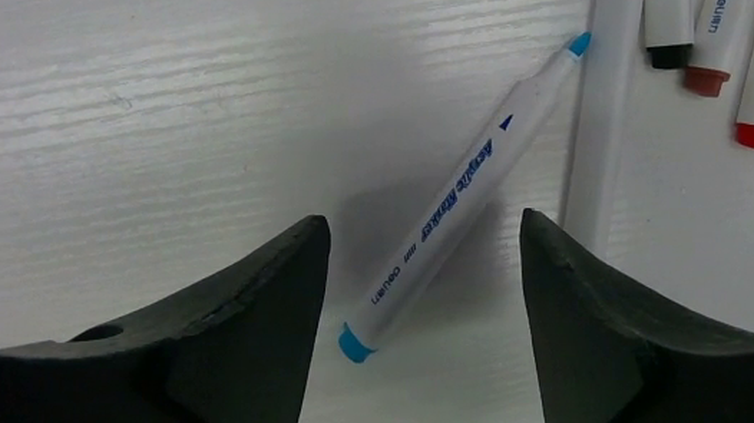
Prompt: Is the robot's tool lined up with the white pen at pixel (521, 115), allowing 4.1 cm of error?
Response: yes

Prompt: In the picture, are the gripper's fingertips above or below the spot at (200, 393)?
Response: above

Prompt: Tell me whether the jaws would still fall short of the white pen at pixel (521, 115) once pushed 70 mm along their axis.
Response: no

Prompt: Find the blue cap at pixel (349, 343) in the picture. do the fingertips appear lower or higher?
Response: higher

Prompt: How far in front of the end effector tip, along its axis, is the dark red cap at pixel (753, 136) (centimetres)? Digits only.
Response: 3.2

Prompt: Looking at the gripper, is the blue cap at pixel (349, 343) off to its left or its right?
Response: left

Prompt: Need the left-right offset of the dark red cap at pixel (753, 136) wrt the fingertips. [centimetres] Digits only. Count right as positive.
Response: 9.9

